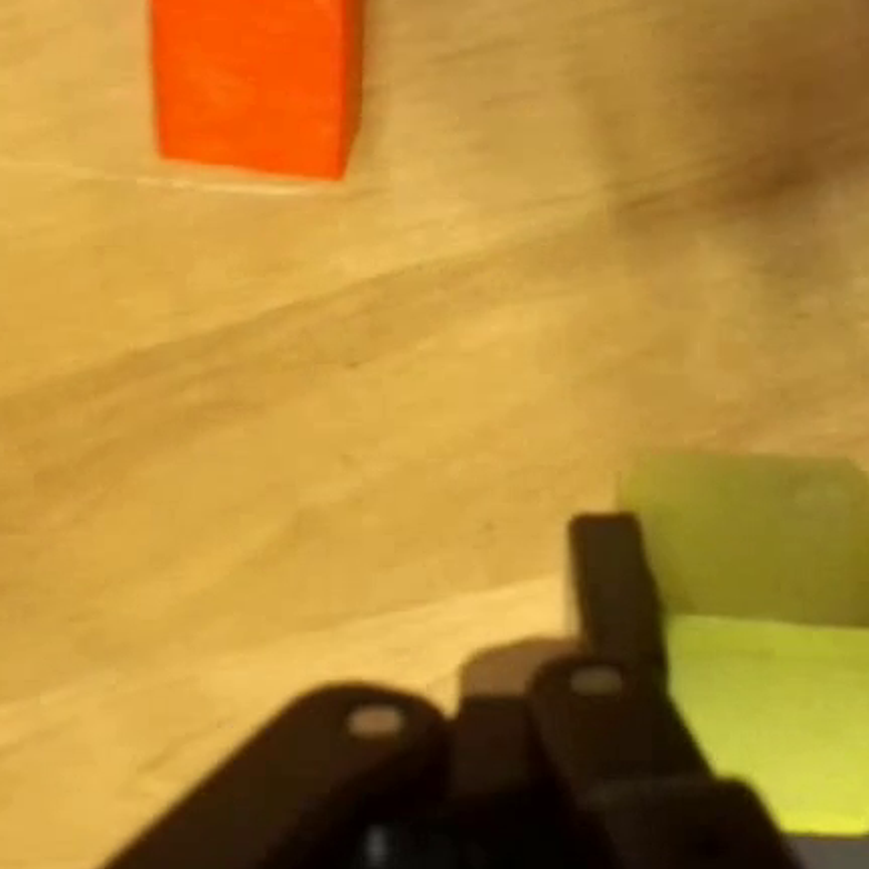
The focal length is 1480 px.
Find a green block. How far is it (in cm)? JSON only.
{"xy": [787, 584], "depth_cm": 15.5}
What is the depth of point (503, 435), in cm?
27.5
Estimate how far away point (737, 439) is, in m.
0.271
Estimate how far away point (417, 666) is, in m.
0.319
